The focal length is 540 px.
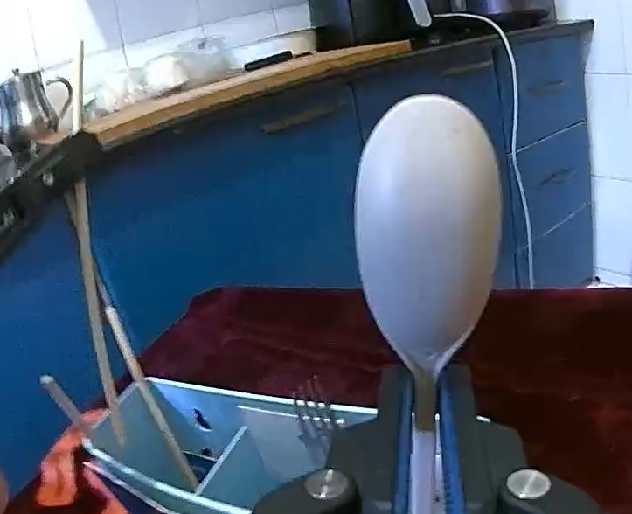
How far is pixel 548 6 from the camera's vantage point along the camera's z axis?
1.16 m

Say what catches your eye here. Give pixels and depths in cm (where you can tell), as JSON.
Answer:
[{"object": "spoon", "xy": [428, 216], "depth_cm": 9.5}, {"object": "blue holder", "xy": [209, 448]}]

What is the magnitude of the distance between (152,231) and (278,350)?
0.32 meters

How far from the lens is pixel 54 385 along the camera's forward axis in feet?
0.73

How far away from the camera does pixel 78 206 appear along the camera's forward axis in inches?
9.09

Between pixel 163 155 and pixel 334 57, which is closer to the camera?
pixel 163 155

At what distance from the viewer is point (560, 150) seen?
4.014 ft

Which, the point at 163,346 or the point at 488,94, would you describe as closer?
the point at 163,346

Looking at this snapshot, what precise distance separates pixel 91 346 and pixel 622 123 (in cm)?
131.2

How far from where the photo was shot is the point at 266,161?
0.78 meters

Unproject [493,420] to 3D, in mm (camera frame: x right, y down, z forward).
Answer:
(116, 111, 334)

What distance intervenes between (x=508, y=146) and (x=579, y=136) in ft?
1.07

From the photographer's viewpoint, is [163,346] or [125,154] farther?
[125,154]

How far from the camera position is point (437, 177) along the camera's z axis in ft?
0.31

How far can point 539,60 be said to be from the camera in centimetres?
110.2

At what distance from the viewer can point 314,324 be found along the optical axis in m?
0.51

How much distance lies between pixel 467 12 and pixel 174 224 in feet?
2.91

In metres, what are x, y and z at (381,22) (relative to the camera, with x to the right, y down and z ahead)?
(0.124, -0.495, 1.050)
